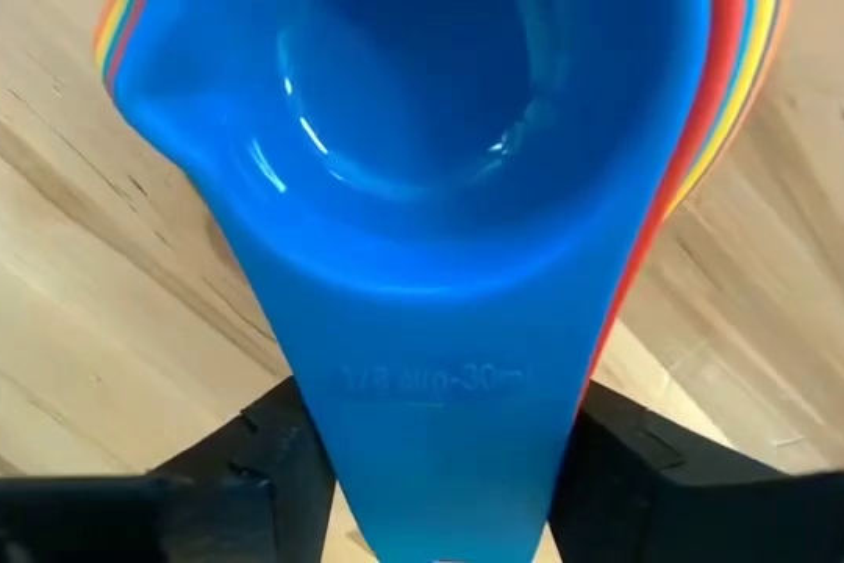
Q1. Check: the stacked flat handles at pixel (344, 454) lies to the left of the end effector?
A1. yes

